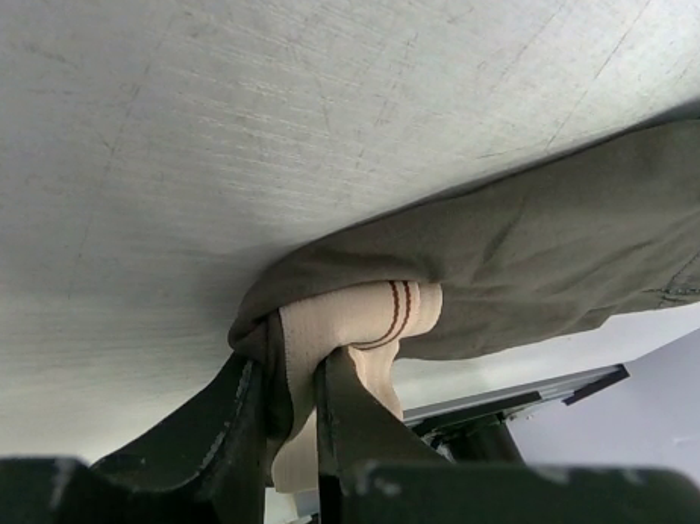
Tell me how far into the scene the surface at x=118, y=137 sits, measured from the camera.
~83 millimeters
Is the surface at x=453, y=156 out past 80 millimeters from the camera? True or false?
true
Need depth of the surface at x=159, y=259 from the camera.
~115 millimeters
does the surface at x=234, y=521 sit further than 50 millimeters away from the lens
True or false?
true
